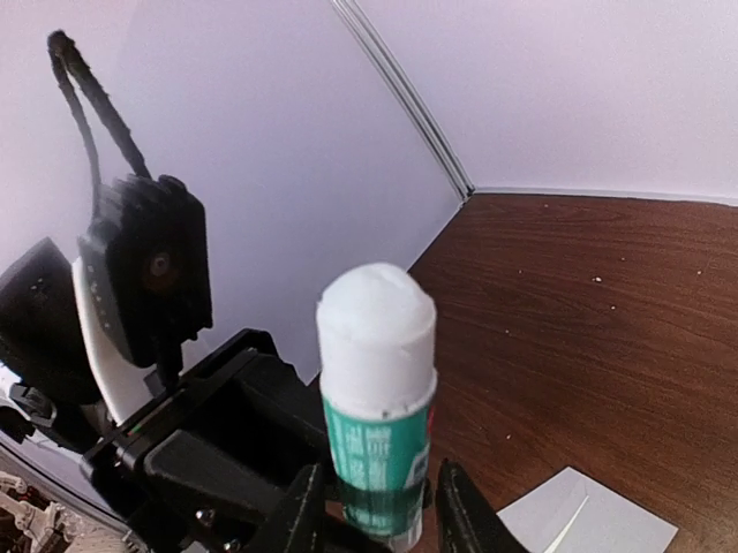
What's the depth of pixel (680, 44) in this frame?
(a) 17.4 cm (b) 9.5 cm (c) 31.6 cm

(c) 31.6 cm

Depth estimate for pixel (453, 76), please.
(a) 419.1 cm (b) 119.6 cm (c) 223.9 cm (d) 63.9 cm

(d) 63.9 cm

Estimate the camera's range to pixel (469, 417).
(a) 9.7 cm (b) 43.4 cm (c) 20.5 cm

(b) 43.4 cm

Which of pixel (686, 233) or pixel (321, 213) is the shorter distance from the camera?
(a) pixel (686, 233) (b) pixel (321, 213)

(a) pixel (686, 233)

What's the camera depth reading for pixel (283, 531)?
(a) 6.2 cm (b) 3.6 cm (c) 10.7 cm

(a) 6.2 cm

distance camera pixel (396, 426)
(a) 2.9 cm (b) 7.1 cm (c) 4.5 cm

(b) 7.1 cm

Estimate, in the real 3D scene, the distance from pixel (680, 44) to pixel (396, 426).
(a) 54.2 cm (b) 33.2 cm (c) 20.3 cm (d) 12.4 cm

(a) 54.2 cm

